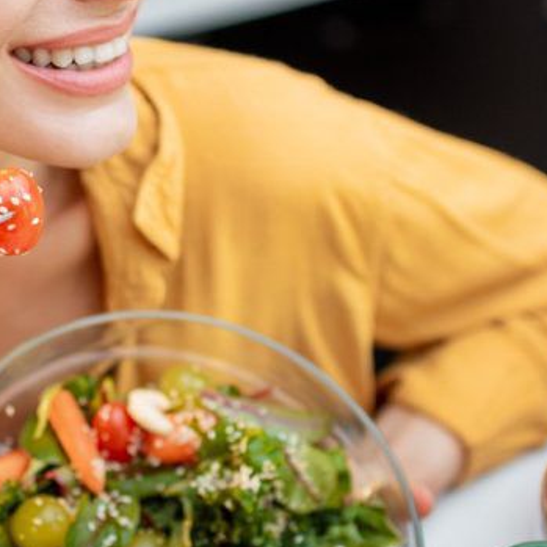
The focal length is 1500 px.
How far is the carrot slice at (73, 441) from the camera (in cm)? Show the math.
Edges: (53, 393), (103, 491)
Real size ≈ 7.1 cm
Apparent size = √((103 - 53)² + (491 - 393)²) = 110 px
Distance from the camera = focal length · real size / apparent size = 1500 · 7.1 / 110 = 96.8 cm
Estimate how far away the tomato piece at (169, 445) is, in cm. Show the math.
Edges: (144, 445), (201, 445)
Real size ≈ 3.6 cm
Apparent size = 201 - 144 = 57 px
Distance from the camera = focal length · real size / apparent size = 1500 · 3.6 / 57 = 94.7 cm
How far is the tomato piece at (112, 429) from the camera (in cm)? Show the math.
Edges: (115, 402), (115, 462)
Real size ≈ 3.9 cm
Apparent size = 462 - 402 = 60 px
Distance from the camera = focal length · real size / apparent size = 1500 · 3.9 / 60 = 97.5 cm
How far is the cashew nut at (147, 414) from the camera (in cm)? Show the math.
Edges: (126, 407), (170, 407)
Real size ≈ 2.8 cm
Apparent size = 170 - 126 = 44 px
Distance from the camera = focal length · real size / apparent size = 1500 · 2.8 / 44 = 95.5 cm
